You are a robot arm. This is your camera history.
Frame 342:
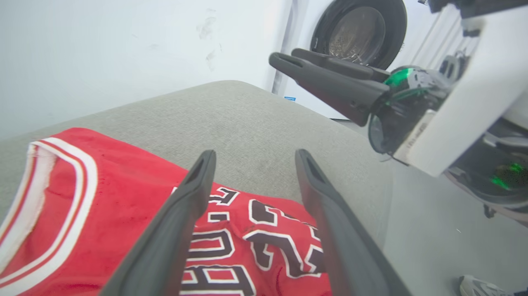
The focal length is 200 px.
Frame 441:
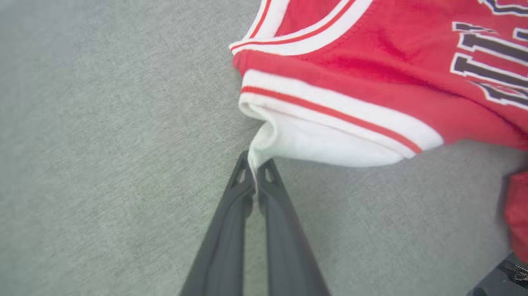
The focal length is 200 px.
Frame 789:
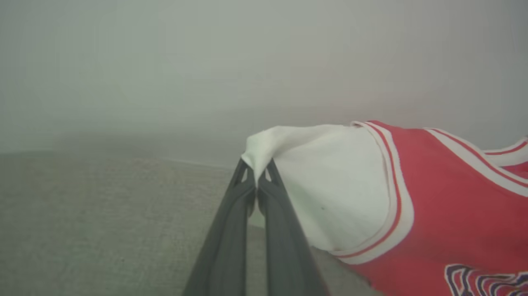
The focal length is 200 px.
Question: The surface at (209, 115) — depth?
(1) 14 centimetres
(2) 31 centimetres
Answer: (2)

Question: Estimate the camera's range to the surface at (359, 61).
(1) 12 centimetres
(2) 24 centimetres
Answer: (2)

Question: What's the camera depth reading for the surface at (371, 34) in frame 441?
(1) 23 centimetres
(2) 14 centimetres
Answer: (2)

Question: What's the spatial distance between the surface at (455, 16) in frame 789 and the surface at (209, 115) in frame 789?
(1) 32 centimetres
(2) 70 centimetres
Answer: (1)

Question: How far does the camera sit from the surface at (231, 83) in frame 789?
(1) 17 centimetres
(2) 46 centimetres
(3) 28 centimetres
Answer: (3)

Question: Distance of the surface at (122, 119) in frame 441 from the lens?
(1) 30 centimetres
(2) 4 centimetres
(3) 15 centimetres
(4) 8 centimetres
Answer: (3)

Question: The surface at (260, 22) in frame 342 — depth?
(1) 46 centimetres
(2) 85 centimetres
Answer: (2)

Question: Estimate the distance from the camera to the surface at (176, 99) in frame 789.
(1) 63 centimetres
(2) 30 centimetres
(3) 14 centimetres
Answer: (2)

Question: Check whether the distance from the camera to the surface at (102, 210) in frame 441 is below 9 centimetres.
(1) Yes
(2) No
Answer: (2)

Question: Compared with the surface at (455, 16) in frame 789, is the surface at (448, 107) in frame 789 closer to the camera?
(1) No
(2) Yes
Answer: (1)

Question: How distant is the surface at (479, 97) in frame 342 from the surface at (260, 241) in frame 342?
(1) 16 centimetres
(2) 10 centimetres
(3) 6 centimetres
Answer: (1)

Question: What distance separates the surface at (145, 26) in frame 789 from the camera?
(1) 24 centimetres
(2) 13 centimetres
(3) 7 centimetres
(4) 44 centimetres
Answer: (1)

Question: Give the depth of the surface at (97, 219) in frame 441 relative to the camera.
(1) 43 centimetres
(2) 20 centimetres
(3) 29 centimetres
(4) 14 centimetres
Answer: (4)

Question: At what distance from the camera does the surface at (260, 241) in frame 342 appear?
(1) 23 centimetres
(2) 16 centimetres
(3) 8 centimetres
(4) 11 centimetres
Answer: (2)

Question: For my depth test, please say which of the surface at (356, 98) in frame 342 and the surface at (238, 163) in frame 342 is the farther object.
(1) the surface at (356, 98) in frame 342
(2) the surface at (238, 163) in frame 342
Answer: (2)

